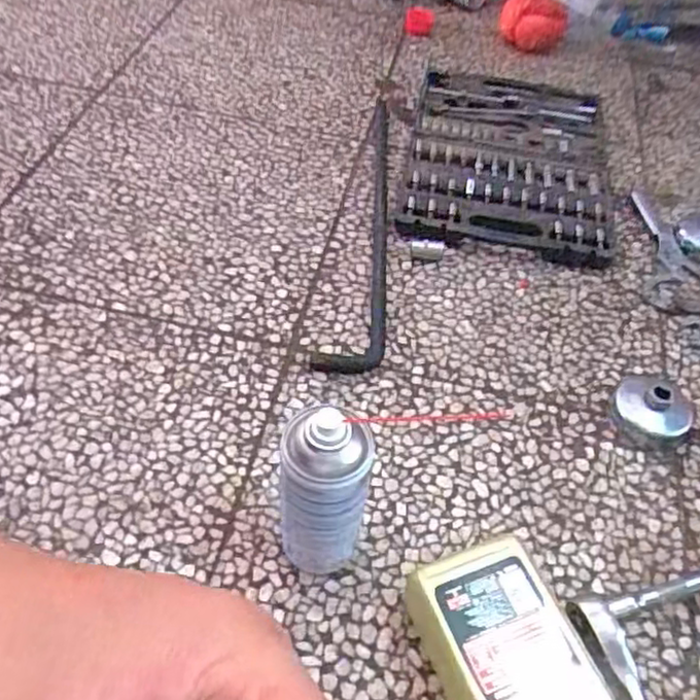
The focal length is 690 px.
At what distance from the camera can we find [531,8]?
123.8 cm

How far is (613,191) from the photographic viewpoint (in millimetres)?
941

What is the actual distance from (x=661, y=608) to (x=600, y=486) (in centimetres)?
11.7

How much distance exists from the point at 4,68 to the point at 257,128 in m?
0.369

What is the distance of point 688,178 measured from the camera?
0.987 meters

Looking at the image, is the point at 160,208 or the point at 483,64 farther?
the point at 483,64

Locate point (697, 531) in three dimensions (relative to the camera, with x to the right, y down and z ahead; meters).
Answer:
(0.314, 0.164, 0.625)

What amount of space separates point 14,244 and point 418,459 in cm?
51.5

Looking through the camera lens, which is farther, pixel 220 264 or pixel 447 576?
pixel 220 264

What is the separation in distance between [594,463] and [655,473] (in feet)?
0.191

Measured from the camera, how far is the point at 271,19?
1159 millimetres

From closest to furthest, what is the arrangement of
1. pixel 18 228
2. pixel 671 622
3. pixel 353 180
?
pixel 671 622 → pixel 18 228 → pixel 353 180

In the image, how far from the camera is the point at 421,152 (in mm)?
951

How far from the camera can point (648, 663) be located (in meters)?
0.549

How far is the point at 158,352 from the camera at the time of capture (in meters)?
0.708

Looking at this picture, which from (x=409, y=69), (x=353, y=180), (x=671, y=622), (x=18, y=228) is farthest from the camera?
(x=409, y=69)

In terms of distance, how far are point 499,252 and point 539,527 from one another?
357 mm

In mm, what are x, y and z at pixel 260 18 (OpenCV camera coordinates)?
(-152, -568, 1182)

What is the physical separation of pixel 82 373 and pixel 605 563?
0.519 meters

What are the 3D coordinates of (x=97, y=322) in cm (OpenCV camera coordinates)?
(-26.6, -2.9, 72.6)

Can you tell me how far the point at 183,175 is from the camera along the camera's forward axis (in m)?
0.888

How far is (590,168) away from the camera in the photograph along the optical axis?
3.177 ft

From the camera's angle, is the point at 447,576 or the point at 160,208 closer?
the point at 447,576
